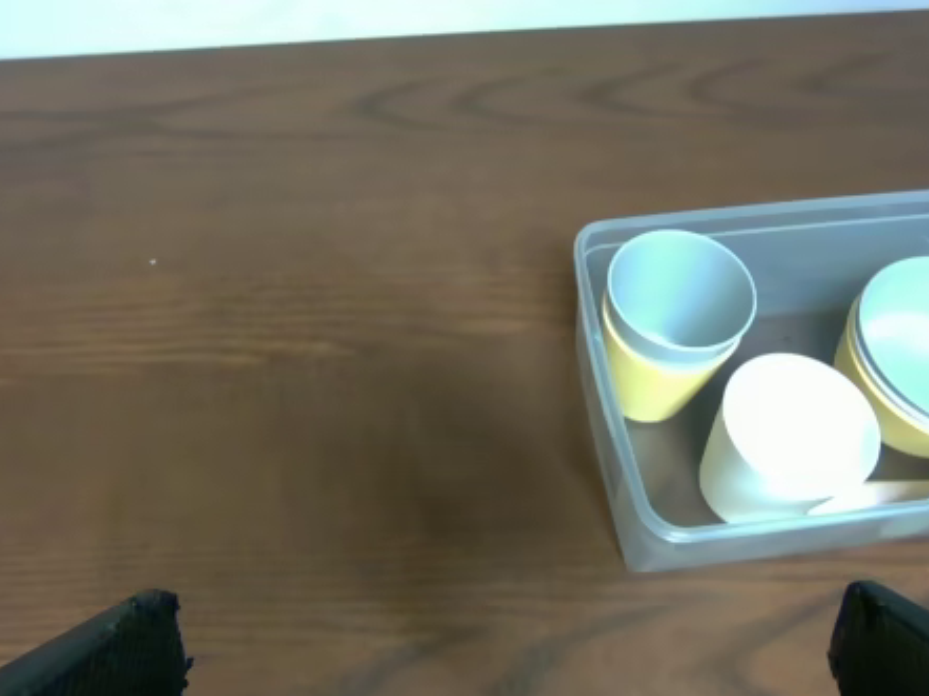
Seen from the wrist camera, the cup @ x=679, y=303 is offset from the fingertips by 10.3 cm to the right.
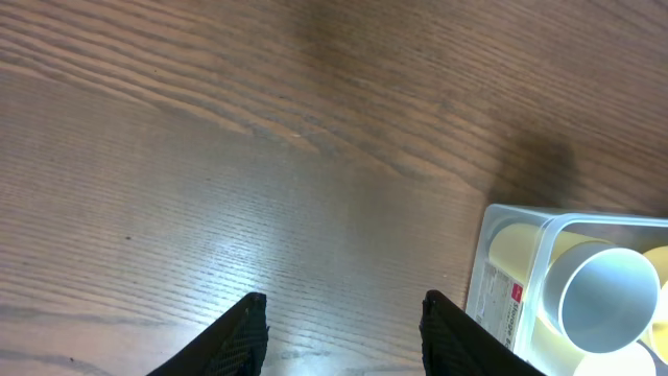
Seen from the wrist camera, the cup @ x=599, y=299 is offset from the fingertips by 19.0 cm to the right.
